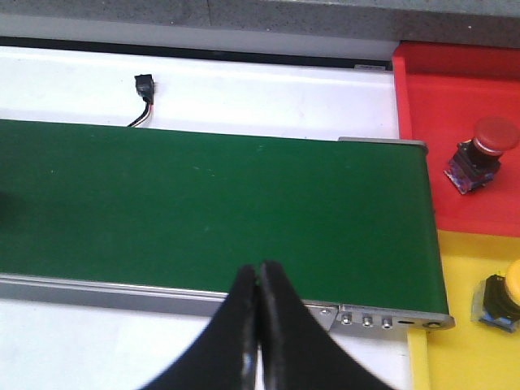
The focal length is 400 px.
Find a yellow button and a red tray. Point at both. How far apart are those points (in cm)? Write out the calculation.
Yellow button: pixel (513, 270), depth: about 28.9 cm
Red tray: pixel (450, 85), depth: about 48.7 cm
Offset in the image plane: about 18.8 cm
Depth offset = 48.7 - 28.9 = 19.8 cm
Straight-line distance = sqrt(offset in the image plane^2 + depth offset^2) = sqrt(18.8^2 + 19.8^2) = 27.3 cm
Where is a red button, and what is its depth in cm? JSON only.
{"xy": [497, 133], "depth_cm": 35.1}
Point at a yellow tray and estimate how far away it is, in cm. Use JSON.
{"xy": [474, 355], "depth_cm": 32.6}
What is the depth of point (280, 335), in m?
0.08
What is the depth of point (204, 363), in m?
0.07
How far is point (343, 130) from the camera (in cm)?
45.5
